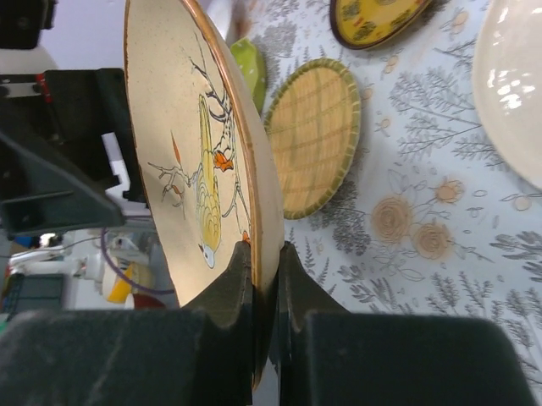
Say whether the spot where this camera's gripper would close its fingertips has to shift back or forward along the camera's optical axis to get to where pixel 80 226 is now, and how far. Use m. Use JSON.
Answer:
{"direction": "forward", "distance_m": 0.055}

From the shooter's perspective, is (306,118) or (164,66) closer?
(164,66)

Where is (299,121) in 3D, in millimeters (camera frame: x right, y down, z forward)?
(33, -102, 396)

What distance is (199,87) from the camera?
156 mm

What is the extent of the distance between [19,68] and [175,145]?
128mm

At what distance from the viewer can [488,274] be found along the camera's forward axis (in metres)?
0.213

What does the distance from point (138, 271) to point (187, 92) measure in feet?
2.664

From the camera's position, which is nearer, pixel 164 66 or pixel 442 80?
pixel 164 66

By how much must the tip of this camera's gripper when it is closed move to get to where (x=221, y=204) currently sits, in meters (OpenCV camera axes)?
(-0.023, -0.020, 0.013)

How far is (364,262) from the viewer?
0.984 ft

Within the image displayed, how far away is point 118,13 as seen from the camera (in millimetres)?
656

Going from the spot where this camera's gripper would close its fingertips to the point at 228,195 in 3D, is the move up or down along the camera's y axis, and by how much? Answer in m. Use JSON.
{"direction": "up", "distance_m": 0.024}

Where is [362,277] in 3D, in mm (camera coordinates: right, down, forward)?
(82, 64, 301)

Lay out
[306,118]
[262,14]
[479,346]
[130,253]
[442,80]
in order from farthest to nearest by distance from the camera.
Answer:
[130,253]
[262,14]
[306,118]
[442,80]
[479,346]

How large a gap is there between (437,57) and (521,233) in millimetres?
151

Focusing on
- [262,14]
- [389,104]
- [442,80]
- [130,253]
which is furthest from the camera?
[130,253]

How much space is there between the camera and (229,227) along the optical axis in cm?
15.9

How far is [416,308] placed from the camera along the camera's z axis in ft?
0.826

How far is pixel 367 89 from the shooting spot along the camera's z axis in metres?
0.322

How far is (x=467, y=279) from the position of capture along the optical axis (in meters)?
0.223

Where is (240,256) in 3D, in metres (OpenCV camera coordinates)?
(-0.011, 0.018, 0.122)

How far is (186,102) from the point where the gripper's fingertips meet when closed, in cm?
9.0

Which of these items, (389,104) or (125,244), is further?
(125,244)

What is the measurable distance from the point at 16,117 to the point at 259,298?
192 mm

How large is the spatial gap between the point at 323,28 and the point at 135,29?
0.901ft

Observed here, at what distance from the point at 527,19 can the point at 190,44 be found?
0.210m

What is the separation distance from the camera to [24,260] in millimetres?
1258
